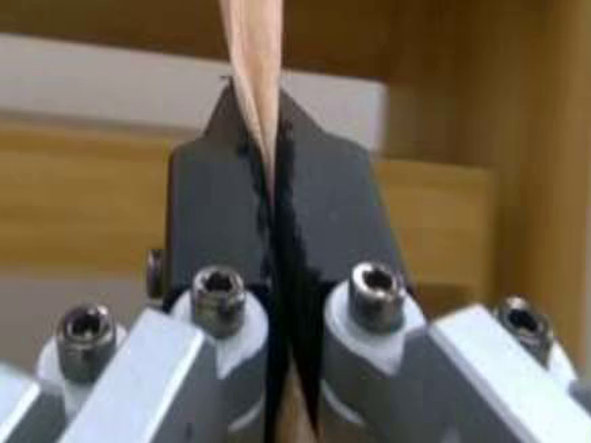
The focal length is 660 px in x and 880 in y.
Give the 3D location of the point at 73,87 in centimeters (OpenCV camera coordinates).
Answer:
(-38.2, -17.3, 109.4)

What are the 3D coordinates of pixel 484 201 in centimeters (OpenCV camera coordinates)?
(19.2, -1.8, 71.7)

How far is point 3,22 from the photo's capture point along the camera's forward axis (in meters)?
0.811

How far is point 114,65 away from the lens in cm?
110.1

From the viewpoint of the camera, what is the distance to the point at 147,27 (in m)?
0.893

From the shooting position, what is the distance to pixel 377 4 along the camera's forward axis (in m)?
1.028

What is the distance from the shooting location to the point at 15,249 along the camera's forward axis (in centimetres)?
51.1

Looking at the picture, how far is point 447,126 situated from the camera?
921 mm

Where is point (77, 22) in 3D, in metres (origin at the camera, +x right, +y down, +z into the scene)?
(-0.294, -0.202, 0.850)

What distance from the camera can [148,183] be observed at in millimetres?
550

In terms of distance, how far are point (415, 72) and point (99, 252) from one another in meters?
0.594

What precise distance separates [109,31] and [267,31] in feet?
2.628

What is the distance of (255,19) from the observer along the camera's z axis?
126 millimetres

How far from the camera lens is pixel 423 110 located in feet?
3.176
